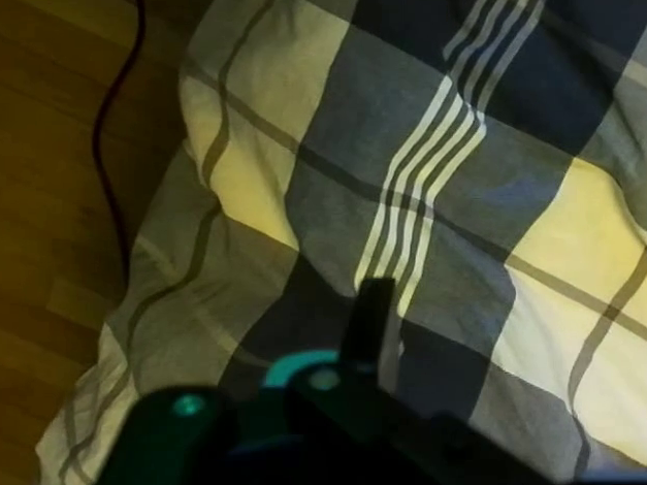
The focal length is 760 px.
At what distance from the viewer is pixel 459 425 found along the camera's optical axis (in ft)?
0.316

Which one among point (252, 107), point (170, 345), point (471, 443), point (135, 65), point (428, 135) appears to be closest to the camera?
point (471, 443)

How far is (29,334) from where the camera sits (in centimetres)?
132.7

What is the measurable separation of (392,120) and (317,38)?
62 millimetres

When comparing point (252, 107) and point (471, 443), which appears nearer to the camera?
point (471, 443)

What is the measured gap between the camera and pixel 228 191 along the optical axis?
0.503m

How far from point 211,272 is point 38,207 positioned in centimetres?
81.6

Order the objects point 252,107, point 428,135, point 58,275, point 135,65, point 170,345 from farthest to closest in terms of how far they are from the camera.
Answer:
point 58,275
point 135,65
point 170,345
point 252,107
point 428,135

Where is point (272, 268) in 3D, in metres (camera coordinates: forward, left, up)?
(0.496, 0.031, -0.017)

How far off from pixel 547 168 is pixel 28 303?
1.072 meters

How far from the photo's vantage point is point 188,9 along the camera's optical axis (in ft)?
3.655

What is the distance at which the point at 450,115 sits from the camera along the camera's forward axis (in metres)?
0.417

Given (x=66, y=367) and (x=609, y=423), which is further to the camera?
(x=66, y=367)

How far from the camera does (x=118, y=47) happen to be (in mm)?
1154

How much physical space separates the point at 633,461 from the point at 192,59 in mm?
395

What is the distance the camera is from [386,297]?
0.148m

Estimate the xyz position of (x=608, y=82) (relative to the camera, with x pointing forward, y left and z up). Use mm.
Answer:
(393, -155, 88)

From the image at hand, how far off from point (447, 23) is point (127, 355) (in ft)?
1.035

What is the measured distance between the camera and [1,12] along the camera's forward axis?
1.180 meters

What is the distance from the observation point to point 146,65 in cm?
115.2

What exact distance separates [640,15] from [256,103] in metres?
0.226

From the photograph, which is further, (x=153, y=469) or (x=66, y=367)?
(x=66, y=367)

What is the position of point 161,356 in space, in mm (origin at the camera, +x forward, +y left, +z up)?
(525, 104, -75)
